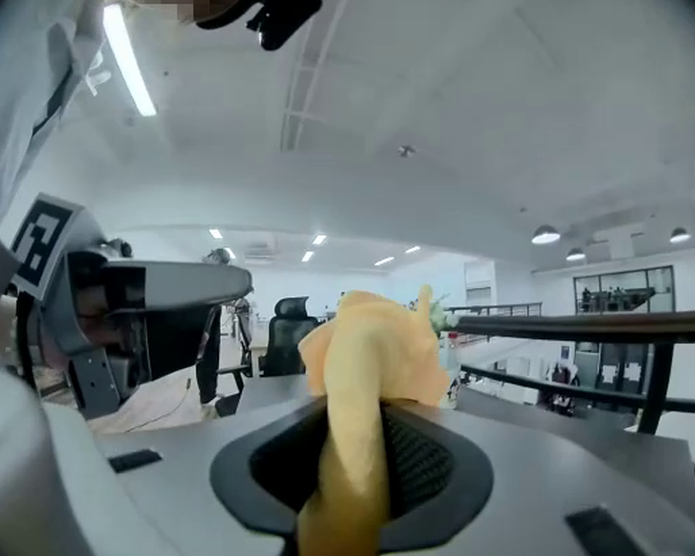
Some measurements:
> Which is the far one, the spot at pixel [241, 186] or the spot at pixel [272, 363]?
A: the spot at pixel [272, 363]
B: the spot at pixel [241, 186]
B: the spot at pixel [241, 186]
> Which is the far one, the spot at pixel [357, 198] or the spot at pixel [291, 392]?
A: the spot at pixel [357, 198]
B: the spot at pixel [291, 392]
A: the spot at pixel [357, 198]
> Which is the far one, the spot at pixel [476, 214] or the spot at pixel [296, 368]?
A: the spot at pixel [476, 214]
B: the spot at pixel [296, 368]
A: the spot at pixel [476, 214]
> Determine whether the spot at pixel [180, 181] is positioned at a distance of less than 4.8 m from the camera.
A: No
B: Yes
B: Yes
